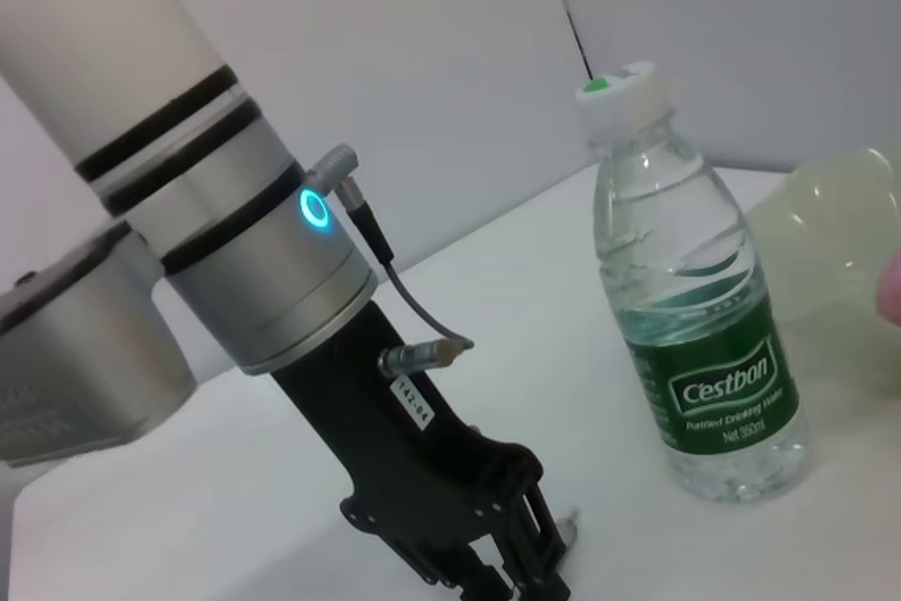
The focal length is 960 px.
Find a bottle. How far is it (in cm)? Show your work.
Position in the image: (682, 277)
Edge pixels: (615, 74), (757, 499)
Apparent size = sqrt((757 - 615)**2 + (499 - 74)**2) = 448 px
Physical size ~ 17.6 cm
Distance = focal length * physical size / apparent size = 960 * 17.6 / 448 = 37.7 cm
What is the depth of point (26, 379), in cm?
24.9
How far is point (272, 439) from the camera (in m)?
0.657
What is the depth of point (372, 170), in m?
0.828
